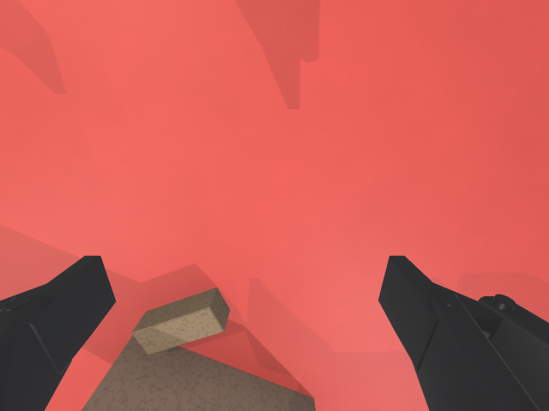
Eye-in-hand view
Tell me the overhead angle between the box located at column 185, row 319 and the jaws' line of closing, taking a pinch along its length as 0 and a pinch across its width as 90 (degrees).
About 23°
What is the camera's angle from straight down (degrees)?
About 19°
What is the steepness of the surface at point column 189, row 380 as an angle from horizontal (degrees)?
About 90°
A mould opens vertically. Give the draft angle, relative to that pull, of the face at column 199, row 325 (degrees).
About 90°
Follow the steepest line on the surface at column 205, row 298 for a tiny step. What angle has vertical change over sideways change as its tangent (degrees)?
About 90°
